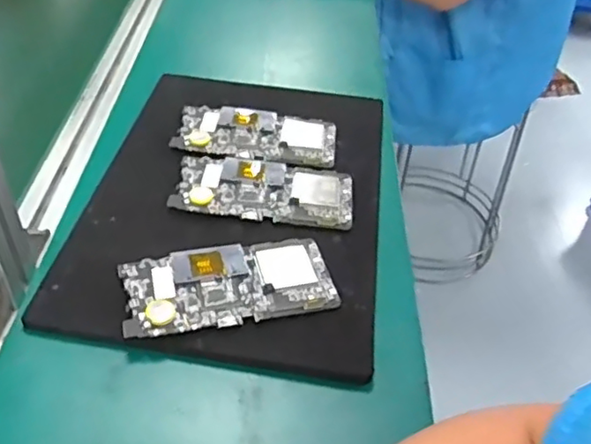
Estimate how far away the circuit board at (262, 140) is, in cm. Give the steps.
Opposite edges: (179, 125), (335, 145)
Physical size ≈ 15.5 cm
Size in pixels = √((335 − 179)² + (145 − 125)²) = 157 px
Focal length ≈ 610 px
Depth = focal length × physical size / size in pixels = 610 × 15.5 / 157 = 60.2 cm
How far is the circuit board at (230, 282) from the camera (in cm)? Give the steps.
Opposite edges: (127, 301), (330, 274)
Physical size ≈ 15.6 cm
Size in pixels = √((330 − 127)² + (301 − 274)²) = 205 px
Depth = focal length × physical size / size in pixels = 610 × 15.6 / 205 = 46.4 cm
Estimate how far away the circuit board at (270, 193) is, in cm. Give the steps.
Opposite edges: (178, 181), (352, 202)
Physical size ≈ 15.7 cm
Size in pixels = √((352 − 178)² + (202 − 181)²) = 175 px
Depth = focal length × physical size / size in pixels = 610 × 15.7 / 175 = 54.7 cm
